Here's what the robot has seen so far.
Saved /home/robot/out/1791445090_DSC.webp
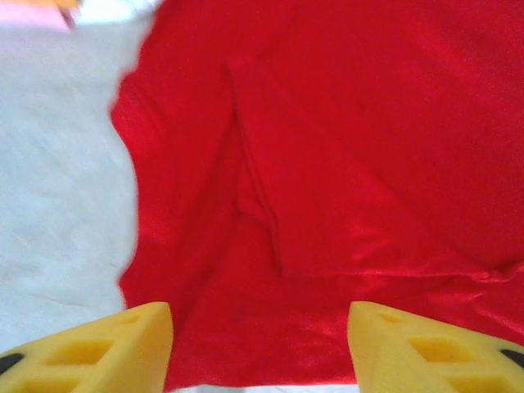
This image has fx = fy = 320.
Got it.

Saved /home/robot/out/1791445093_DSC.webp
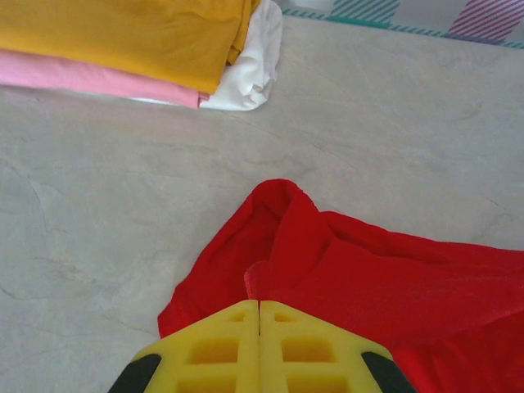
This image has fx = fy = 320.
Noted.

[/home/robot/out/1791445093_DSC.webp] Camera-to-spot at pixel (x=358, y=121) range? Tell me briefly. It's about 35.3 cm away.
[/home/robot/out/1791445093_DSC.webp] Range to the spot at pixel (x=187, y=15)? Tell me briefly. 32.8 cm or so.
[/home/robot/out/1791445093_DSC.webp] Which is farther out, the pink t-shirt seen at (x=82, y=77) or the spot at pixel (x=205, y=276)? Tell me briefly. That's the pink t-shirt seen at (x=82, y=77).
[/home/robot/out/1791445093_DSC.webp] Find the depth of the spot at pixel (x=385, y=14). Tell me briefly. Close to 44.8 cm.
